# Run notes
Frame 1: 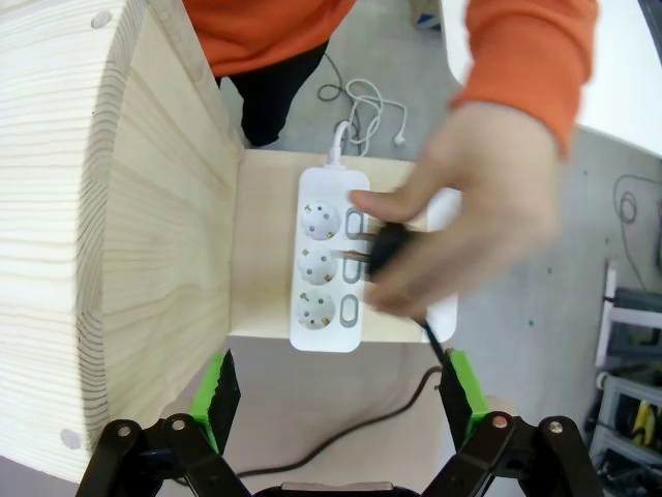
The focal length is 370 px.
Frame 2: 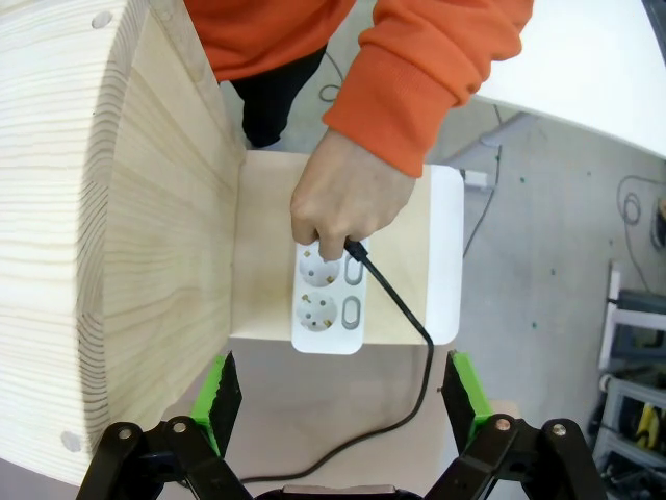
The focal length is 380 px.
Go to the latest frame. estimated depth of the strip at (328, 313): 0.350 m
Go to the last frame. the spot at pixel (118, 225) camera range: 0.122 m
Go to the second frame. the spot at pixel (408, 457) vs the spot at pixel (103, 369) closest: the spot at pixel (103, 369)
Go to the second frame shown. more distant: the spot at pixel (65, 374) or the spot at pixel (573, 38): the spot at pixel (573, 38)
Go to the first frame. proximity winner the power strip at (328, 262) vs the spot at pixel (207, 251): the spot at pixel (207, 251)
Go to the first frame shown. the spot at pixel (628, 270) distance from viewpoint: 1.502 m
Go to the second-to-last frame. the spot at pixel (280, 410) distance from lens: 0.435 m
